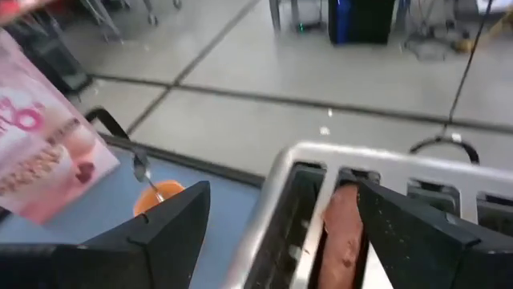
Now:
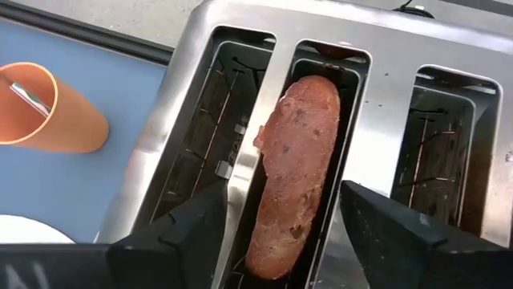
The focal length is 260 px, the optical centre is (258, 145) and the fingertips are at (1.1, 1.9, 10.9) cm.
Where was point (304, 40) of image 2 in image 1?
[343, 165]
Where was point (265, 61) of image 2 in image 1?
[321, 179]
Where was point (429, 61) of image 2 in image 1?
[411, 174]
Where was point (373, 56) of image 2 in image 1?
[382, 173]
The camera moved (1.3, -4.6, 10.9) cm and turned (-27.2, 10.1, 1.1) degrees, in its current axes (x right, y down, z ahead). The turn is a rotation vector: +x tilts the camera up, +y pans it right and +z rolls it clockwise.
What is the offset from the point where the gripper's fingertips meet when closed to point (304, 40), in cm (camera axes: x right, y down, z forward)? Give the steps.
Same point in image 1: (343, 165)
Lens distortion: small
Without the rotation = (343, 165) rotated by (27.2, -10.1, -1.1) degrees = (298, 36)
Parallax in x = 298 - 304 = -6 px, too small to triangulate
Depth by eye ~ 13.2 cm
Right of the camera = (x - centre x) * depth / focal length = (304 - 258) * 13.2 / 260 = 2.3 cm
Down from the camera = (y - centre y) * depth / focal length = (40 - 145) * 13.2 / 260 = -5.3 cm
From the fingertips = (right, down, depth) - fingertips = (2.3, -5.3, 13.2) - (1.1, 1.9, 10.9) = (1.2, -7.2, 2.3) cm
If I closed now, would that point be between the fingertips? no
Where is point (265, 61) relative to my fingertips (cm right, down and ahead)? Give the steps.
Same point in image 1: (321, 179)
Lens distortion: small, but the parallax is too slight for a reliable depth
Depth by eye ~ 15.3 cm
Right of the camera = (x - centre x) * depth / focal length = (265 - 258) * 15.3 / 260 = 0.4 cm
Down from the camera = (y - centre y) * depth / focal length = (61 - 145) * 15.3 / 260 = -4.9 cm
From the fingertips = (right, down, depth) - fingertips = (0.4, -4.9, 15.3) - (1.1, 1.9, 10.9) = (-0.7, -6.8, 4.4) cm
If I closed now, would that point be between the fingertips? no
